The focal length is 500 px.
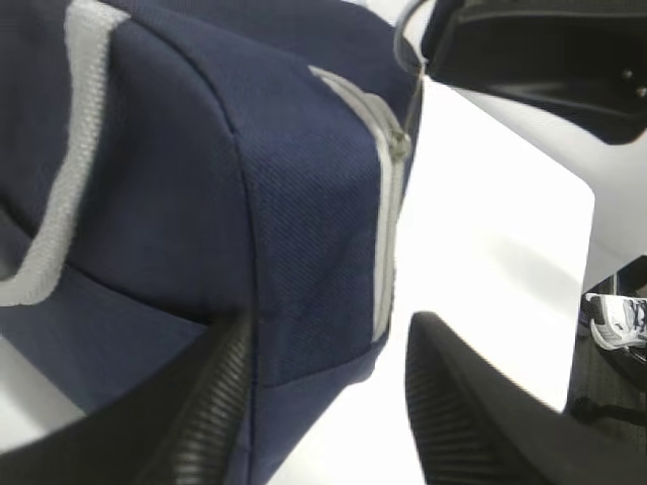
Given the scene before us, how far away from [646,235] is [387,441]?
0.605 meters

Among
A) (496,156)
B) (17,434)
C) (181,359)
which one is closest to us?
(181,359)

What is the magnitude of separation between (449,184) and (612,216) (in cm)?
34.5

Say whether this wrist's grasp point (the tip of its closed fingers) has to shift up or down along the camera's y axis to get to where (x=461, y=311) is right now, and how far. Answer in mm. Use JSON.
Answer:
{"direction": "down", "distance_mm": 47}

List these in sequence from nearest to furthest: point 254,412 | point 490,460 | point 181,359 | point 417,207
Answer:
point 490,460 < point 181,359 < point 254,412 < point 417,207

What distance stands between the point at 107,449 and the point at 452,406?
0.182 ft

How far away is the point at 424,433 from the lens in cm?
10.4

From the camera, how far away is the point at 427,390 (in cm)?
10.1

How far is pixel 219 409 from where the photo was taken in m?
0.090

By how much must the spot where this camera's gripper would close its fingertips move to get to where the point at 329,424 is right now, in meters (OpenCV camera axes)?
(0.001, 0.105, 0.221)

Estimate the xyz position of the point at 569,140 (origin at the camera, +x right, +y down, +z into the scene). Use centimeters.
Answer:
(35.3, -12.1, 71.9)

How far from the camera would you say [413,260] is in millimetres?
472

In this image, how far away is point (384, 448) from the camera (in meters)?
0.346

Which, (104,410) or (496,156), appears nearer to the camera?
(104,410)

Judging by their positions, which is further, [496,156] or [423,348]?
[496,156]

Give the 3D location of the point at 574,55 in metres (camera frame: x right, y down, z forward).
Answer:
(0.078, -0.053, 0.156)

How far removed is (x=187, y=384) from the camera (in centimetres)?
8.1

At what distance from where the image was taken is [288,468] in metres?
0.314

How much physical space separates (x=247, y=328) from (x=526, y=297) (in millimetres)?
448

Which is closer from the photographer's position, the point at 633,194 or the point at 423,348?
the point at 423,348

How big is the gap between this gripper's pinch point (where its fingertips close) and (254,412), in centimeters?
2.6

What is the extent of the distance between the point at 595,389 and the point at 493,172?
1.024 m

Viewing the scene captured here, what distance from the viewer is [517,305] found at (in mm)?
486

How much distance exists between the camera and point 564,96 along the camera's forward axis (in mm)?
165

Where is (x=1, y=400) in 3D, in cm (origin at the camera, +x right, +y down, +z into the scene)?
(-18.0, 9.8, 28.0)

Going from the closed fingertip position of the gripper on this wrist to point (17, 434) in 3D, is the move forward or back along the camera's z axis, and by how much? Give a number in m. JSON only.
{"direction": "forward", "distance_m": 0.152}

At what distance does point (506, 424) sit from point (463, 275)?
0.428 m
